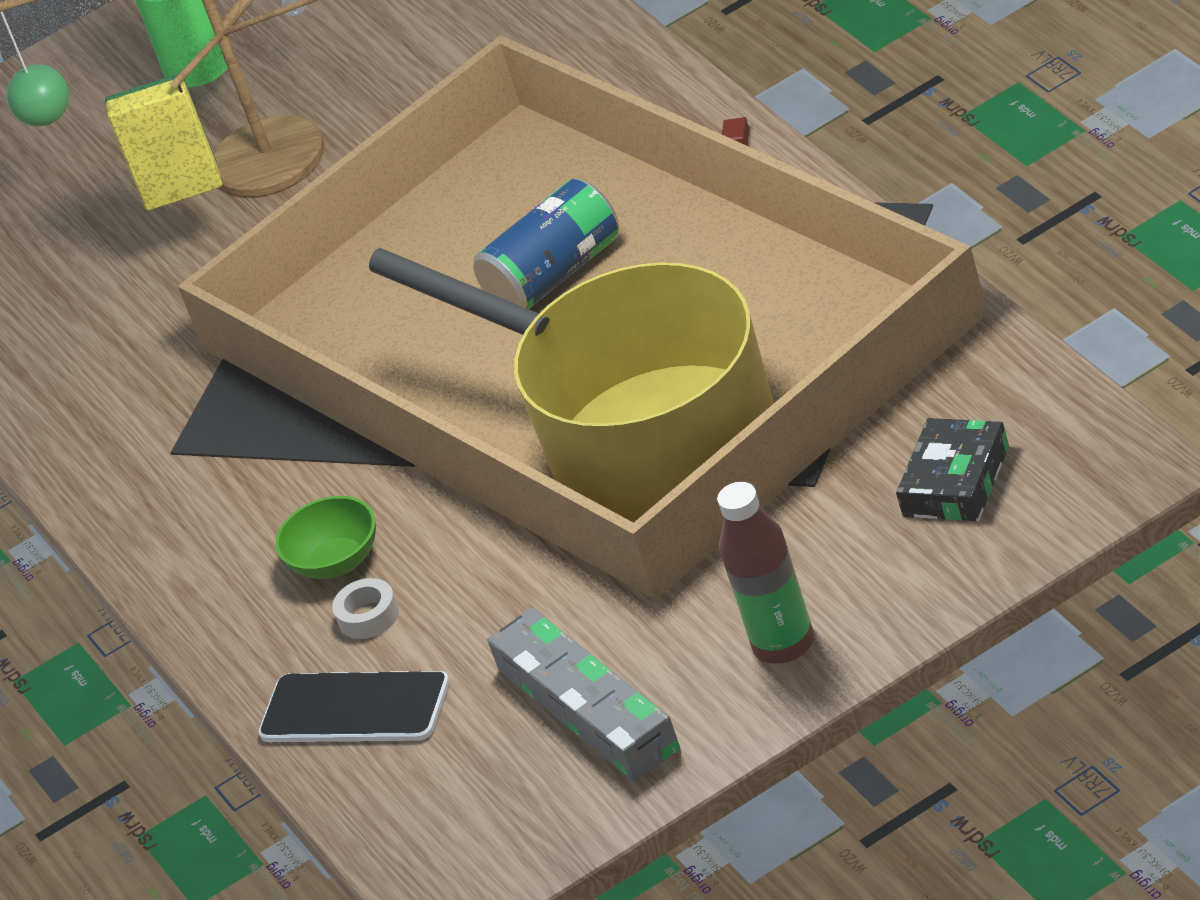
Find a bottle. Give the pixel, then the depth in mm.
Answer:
(762,577), 3560 mm

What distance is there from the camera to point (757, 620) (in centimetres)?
359.3

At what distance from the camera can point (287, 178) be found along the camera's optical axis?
4.245m

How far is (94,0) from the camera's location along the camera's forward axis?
5.271m

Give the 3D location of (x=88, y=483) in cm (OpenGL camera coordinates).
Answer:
(-44.6, -2.9, -400.7)

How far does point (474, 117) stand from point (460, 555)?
565 millimetres

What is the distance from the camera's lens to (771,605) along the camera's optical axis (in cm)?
358.0

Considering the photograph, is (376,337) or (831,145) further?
(831,145)

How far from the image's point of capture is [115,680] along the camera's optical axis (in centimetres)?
512.9

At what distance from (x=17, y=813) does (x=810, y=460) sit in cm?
152.0

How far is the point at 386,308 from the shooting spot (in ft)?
13.380

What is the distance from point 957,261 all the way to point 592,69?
1.902 feet

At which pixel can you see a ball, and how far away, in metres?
(37, 95), 4.175 metres

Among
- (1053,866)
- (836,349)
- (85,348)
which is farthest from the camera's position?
(1053,866)

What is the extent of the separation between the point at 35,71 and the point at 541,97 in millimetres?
461

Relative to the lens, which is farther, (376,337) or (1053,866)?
(1053,866)

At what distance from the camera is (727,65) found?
18.666 feet

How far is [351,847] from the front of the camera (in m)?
3.590

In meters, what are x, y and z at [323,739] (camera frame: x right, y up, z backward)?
(-0.221, -0.232, -3.684)
